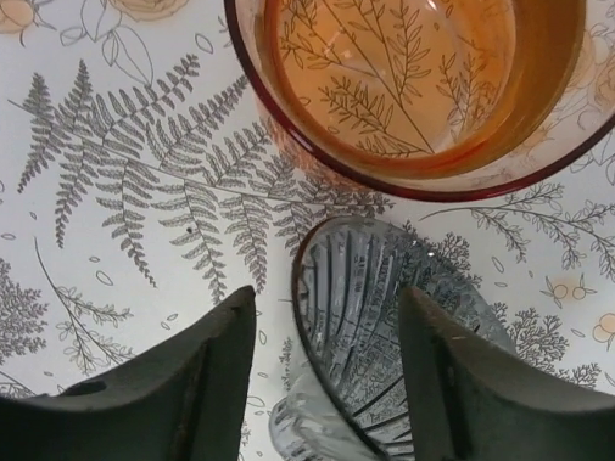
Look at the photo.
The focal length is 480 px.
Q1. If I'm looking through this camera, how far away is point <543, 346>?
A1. The camera is separated from point <543, 346> by 217 millimeters.

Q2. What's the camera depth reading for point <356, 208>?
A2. Point <356, 208> is at a depth of 207 millimeters.

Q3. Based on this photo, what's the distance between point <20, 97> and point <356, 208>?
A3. The straight-line distance between point <20, 97> and point <356, 208> is 147 millimeters.

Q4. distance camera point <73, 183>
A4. The distance from the camera to point <73, 183> is 207 millimeters.

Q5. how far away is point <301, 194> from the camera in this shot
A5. The camera's distance to point <301, 194> comes out to 207 millimeters.

